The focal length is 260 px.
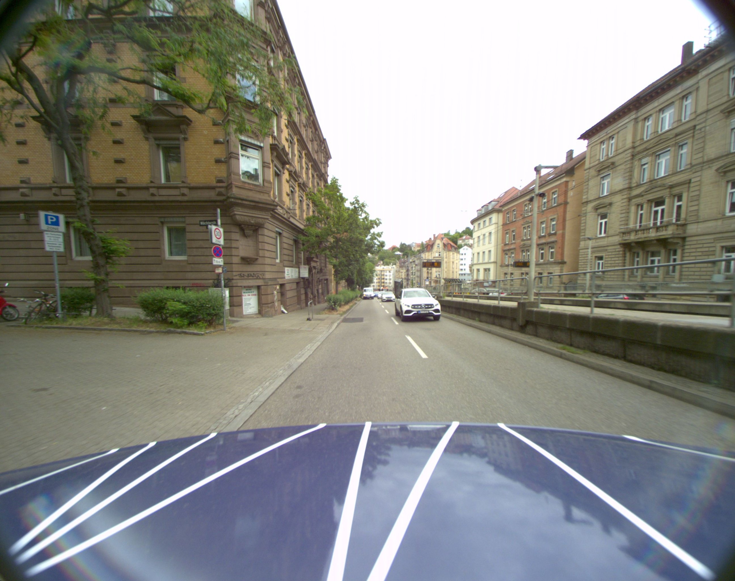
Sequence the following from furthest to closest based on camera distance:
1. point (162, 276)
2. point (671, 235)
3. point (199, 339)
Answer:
point (671, 235) → point (162, 276) → point (199, 339)

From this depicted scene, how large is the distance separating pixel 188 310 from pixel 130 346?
5.68ft

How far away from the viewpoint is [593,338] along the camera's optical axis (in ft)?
16.6

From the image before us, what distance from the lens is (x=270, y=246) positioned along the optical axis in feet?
46.1

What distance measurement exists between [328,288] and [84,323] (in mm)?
24453

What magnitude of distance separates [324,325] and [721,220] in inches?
1046

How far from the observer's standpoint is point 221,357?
631 centimetres

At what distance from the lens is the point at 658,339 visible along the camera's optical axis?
12.8ft

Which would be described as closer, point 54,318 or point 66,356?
point 66,356

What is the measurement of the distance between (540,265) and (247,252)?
37.1 meters

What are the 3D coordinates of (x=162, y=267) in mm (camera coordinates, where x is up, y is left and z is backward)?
(1245, 9767, -12210)

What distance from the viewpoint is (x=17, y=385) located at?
13.8 ft

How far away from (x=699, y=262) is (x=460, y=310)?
1968 cm

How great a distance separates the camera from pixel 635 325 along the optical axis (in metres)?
4.87

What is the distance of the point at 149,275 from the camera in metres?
12.2

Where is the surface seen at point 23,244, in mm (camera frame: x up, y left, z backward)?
(2266, 16244, -12133)

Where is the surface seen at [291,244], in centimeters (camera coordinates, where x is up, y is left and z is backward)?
(327, 525, -1746)

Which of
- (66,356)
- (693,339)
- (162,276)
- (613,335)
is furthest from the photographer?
(162,276)

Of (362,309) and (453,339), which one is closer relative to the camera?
(453,339)

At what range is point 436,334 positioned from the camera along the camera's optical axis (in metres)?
9.56

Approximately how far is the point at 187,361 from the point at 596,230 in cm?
3535

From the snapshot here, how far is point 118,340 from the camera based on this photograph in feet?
24.4

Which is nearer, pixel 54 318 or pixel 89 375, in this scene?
pixel 89 375
